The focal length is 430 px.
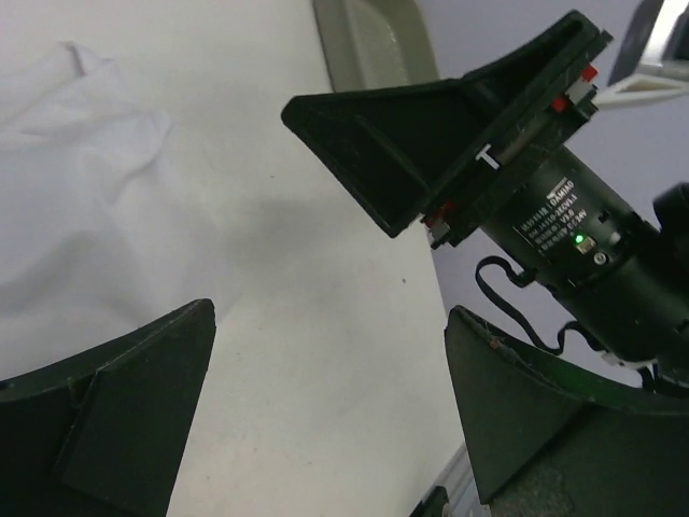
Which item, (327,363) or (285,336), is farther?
(327,363)

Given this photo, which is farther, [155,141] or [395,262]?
[395,262]

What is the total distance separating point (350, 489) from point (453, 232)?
14.40 inches

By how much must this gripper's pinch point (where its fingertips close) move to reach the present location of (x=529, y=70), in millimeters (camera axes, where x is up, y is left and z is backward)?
(87, -73, -4)

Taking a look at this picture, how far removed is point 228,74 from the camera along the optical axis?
42.6 centimetres

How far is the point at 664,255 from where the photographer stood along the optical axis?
0.184 metres

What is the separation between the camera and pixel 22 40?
285mm

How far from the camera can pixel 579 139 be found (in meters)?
0.621

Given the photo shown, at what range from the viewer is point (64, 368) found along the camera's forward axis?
0.086 m

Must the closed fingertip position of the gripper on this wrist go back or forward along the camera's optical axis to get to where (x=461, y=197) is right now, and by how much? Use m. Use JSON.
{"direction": "forward", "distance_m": 0.046}

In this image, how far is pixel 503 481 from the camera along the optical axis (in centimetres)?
9.4

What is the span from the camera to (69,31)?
12.22 inches

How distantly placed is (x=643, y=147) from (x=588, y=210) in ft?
1.690

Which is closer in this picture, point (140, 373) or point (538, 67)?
point (140, 373)

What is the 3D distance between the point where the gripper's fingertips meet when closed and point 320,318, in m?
0.321

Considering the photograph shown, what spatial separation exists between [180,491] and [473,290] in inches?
22.53

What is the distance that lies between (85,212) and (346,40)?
391mm

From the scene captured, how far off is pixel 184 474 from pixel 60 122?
27.1 centimetres

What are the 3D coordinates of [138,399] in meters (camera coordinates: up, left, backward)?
(-0.031, 0.046, -0.095)

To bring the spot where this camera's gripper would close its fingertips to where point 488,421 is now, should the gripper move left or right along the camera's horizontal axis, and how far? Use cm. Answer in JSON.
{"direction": "right", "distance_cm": 4.1}

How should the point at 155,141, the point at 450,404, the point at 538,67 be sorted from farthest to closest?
the point at 450,404, the point at 155,141, the point at 538,67

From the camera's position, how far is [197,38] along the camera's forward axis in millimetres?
404

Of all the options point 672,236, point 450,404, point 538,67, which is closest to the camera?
point 538,67

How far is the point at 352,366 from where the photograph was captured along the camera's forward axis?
0.496 m

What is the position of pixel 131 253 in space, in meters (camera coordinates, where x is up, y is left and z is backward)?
(0.007, 0.158, -0.316)

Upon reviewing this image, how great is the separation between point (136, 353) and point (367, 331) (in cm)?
44.8

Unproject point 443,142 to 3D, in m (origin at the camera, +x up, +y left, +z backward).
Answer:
(0.048, -0.040, -0.169)
